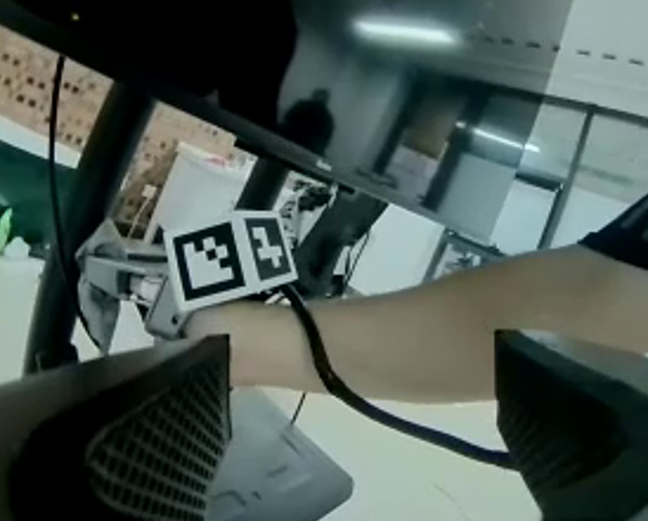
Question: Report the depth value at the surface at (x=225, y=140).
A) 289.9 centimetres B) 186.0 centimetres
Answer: A)

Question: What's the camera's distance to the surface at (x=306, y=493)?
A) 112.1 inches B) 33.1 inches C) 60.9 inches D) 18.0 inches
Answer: D)

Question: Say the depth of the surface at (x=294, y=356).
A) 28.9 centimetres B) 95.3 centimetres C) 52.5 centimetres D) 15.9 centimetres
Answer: A)

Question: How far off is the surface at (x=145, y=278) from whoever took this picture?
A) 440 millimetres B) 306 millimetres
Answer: B)

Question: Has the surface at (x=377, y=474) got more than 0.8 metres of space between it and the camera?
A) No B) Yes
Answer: B)

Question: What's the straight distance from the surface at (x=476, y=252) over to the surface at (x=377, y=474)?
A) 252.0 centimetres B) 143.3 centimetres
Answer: A)

